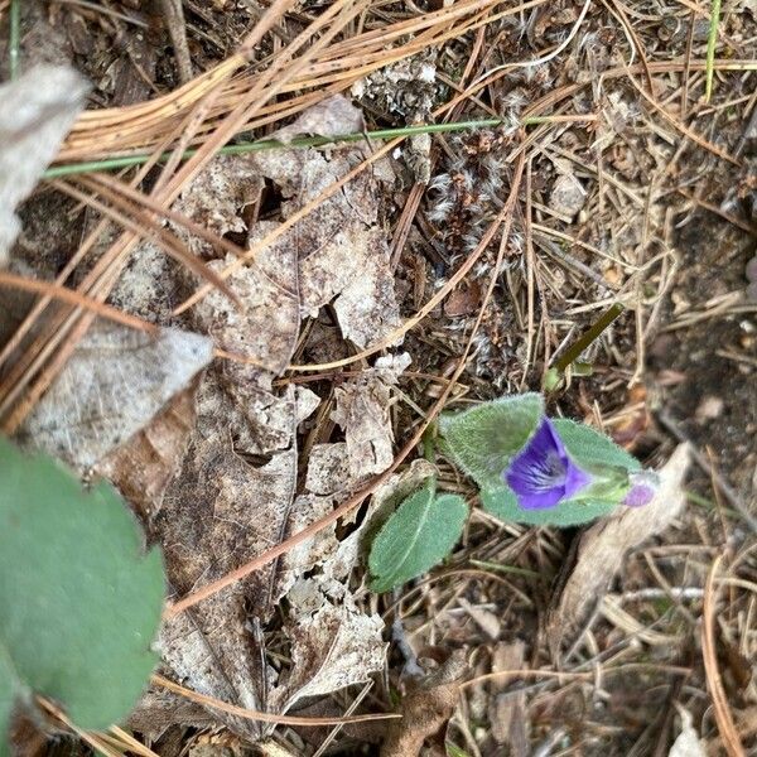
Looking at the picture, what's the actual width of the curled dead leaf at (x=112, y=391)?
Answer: 1.6cm
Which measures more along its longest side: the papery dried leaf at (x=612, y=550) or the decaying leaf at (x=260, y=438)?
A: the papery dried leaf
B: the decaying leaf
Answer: B
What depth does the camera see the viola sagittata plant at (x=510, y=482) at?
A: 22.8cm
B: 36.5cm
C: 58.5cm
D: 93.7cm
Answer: A
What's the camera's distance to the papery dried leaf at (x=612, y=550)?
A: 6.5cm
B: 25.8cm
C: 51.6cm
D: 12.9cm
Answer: B
